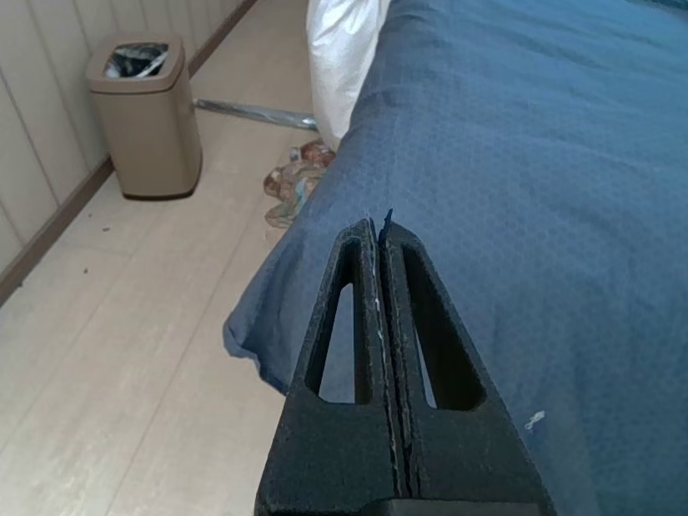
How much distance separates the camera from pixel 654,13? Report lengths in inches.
16.8 in.
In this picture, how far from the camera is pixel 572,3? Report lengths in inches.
17.1 in.
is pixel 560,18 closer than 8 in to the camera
No.
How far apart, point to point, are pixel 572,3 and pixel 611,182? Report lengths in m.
0.196 m.
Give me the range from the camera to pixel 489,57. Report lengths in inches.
15.0 in.
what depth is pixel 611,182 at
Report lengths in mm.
317 mm.
